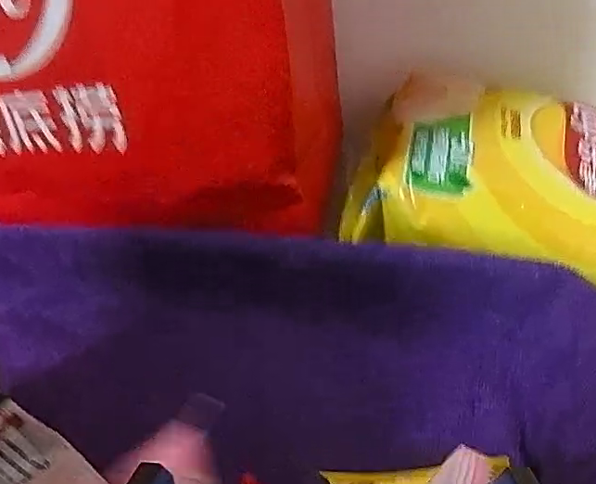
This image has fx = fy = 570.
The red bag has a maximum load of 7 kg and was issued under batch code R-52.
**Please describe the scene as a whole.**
A red bag with white lettering stands at the upper left, and a yellow package with a green patch rests at the upper right against a pale background. A purple surface extends across the lower part of the view. Parts of pink, yellow and beige items are visible along the bottom edge, and the image is somewhat blurred.

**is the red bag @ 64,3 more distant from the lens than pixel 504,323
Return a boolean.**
false

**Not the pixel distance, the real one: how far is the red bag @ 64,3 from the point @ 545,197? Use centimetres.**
My estimate is 19.8 cm.

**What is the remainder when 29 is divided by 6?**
The remainder is 5.

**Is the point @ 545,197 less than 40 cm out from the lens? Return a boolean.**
true

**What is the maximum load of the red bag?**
7 kg

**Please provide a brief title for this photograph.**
Red Bag and Yellow Package beside Purple Surface

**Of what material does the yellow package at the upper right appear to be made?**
It appears to be made of glossy, flexible plastic film.

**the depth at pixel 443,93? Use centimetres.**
Close to 26.7 cm.

